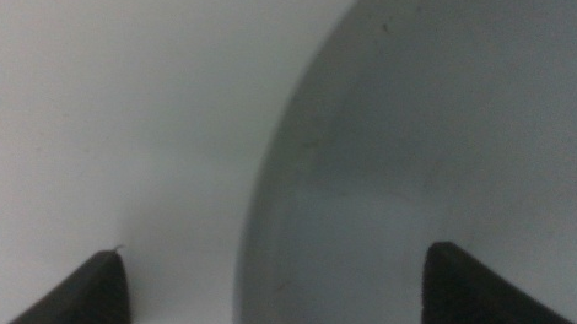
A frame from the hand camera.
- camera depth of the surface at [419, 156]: 14.8 centimetres
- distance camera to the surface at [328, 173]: 14.2 centimetres
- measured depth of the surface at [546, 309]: 9.1 centimetres
